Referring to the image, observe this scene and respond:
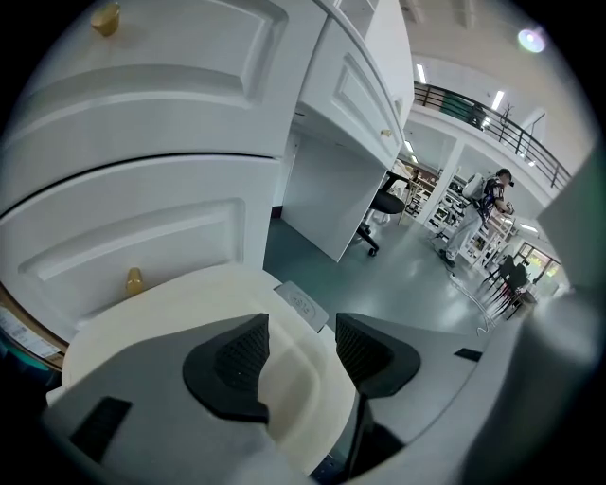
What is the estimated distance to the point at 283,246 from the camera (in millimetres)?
941

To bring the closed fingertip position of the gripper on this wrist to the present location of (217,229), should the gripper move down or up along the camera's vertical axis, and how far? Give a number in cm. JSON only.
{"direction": "up", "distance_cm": 7.1}

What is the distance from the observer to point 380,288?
2.866 ft

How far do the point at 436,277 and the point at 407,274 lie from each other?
0.542 metres

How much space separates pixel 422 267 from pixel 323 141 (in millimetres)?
1563

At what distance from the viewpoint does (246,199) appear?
0.604 ft

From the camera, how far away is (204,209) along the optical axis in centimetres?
14.8

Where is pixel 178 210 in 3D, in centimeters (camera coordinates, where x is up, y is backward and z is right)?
(3.5, -12.5, -13.7)

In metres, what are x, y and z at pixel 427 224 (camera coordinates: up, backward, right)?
(0.551, -3.391, 3.587)

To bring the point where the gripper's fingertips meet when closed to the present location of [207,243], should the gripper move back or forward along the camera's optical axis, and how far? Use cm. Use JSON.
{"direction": "forward", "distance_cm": 6.7}

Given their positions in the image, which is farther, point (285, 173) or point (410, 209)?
point (410, 209)

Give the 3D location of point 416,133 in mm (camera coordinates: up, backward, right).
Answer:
(4087, -3699, 4154)

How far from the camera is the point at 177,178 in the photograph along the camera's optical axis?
0.107 meters

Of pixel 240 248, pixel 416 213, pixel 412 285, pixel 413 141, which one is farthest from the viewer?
pixel 413 141

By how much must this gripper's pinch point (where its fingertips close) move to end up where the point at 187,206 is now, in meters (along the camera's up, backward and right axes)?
(0.093, -0.021, -0.137)

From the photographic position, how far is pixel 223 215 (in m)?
0.173

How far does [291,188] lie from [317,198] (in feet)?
0.866

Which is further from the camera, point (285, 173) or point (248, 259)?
point (285, 173)

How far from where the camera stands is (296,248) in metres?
0.965

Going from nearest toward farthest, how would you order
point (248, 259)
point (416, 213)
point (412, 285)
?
point (248, 259) → point (412, 285) → point (416, 213)

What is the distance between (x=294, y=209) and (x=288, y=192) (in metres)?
0.150

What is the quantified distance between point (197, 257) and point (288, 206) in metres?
1.012

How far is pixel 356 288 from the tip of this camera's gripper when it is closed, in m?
0.808

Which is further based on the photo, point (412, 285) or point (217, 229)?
point (412, 285)

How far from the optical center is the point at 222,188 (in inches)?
5.87

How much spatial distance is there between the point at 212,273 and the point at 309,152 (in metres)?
0.966

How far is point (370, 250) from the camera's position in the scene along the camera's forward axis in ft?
3.829
